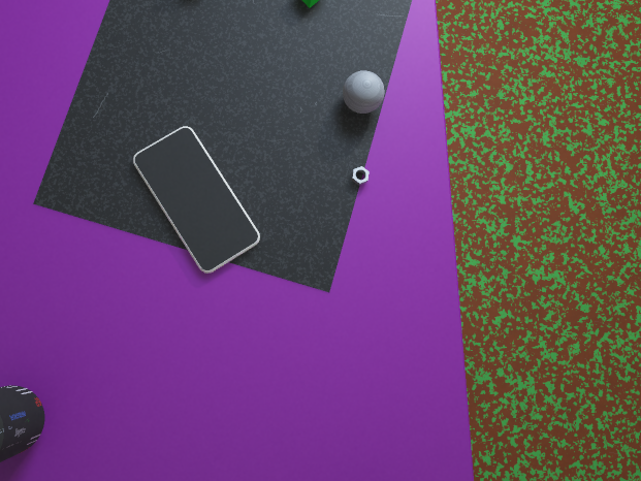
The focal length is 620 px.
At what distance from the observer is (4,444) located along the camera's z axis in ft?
1.578

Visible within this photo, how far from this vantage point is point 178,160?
625 millimetres

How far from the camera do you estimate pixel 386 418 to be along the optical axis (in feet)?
2.020

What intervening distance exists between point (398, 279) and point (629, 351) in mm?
944

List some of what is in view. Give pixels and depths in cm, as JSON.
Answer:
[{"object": "ball", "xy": [363, 92], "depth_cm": 62.4}]

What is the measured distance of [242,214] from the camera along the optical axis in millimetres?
624

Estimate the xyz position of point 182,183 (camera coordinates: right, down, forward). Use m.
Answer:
(-0.139, -0.058, 0.622)

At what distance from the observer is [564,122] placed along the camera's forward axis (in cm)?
143.1

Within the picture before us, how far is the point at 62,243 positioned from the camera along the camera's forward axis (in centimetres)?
60.8

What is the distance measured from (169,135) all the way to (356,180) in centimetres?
19.5

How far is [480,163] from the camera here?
1.392 meters

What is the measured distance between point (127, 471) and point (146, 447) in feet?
0.088

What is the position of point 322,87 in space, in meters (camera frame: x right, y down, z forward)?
(0.002, -0.162, 0.664)

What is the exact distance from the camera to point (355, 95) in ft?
2.058
